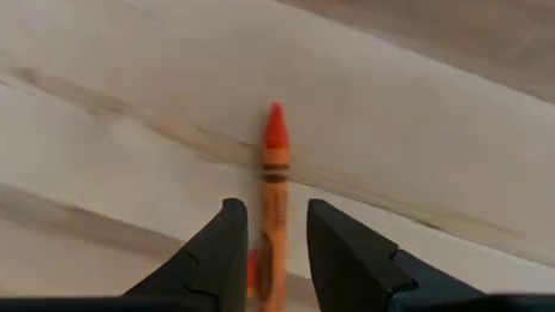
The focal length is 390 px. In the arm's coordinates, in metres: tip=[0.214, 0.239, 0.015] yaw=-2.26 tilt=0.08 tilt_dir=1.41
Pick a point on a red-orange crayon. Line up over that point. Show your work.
Red-orange crayon: at (270, 221)
Spot straight below the gripper: (282, 182)
Gap right in the picture ≈ -0.004 m
Gap up in the picture ≈ -0.016 m
Picture right, in the arm's axes = (cos(yaw), sin(yaw)) = (cos(-2.26), sin(-2.26)) = (-0.636, -0.772)
Picture up, in the arm's axes = (-sin(yaw), cos(yaw)) = (0.772, -0.636)
Move = gap right × picture right + gap up × picture up = -0.004 × (-0.636, -0.772) + (-0.016) × (0.772, -0.636) = (-0.010, 0.013) m
Target = tip + move = (0.214, 0.239) + (-0.010, 0.013) = (0.204, 0.252) m
Distance to move = √((-0.010)² + 0.013²) = 0.016 m
Lined up before the move (within 0.02 m)? 0.016 < 0.02, so yes
